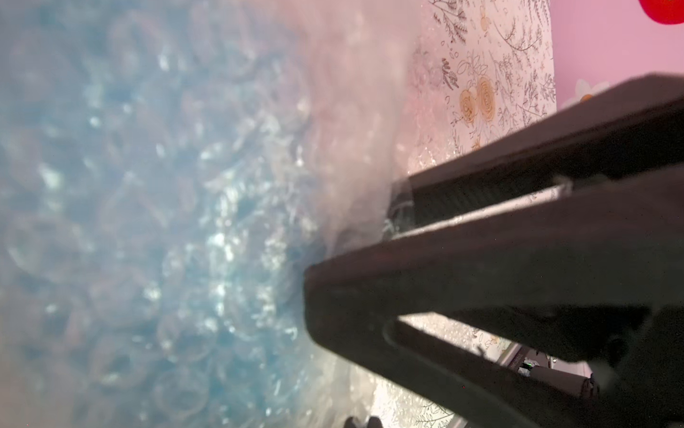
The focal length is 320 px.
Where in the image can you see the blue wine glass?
[142,197]

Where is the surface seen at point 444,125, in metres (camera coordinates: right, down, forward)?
(0.081, -0.064, 0.253)

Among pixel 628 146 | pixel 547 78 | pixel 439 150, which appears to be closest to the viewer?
pixel 628 146

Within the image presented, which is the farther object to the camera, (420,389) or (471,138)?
(471,138)

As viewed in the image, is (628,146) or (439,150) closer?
(628,146)

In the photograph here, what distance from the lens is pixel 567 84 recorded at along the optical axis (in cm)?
48.7

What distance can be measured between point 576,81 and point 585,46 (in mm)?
44

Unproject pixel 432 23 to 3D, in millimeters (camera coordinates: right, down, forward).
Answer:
(70, -132, 248)

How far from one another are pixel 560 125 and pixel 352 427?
3.18 inches

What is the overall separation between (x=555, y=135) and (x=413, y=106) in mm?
171

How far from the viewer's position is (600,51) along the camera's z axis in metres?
0.453

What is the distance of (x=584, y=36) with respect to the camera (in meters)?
0.462

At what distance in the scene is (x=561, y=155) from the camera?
6.6 cm

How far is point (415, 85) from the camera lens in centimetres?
23.2

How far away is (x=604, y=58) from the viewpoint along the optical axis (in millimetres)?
451

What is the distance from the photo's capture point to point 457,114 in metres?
0.267

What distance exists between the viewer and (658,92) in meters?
0.059

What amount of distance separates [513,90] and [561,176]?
333 mm
